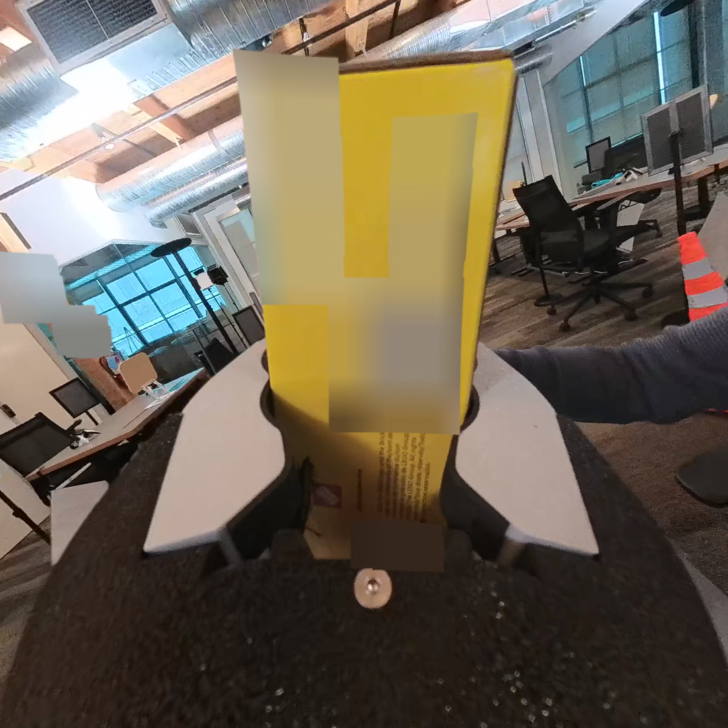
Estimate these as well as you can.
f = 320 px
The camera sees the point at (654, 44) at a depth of 4.8 m.
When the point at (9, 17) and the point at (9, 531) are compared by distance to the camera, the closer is the point at (9, 17).
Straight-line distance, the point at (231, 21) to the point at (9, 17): 1.3 m.
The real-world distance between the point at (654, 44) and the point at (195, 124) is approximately 6.9 m.
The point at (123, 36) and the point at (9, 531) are 4.1 m apart.
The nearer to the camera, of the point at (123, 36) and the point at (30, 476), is the point at (123, 36).
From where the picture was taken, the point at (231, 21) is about 1.9 m away.
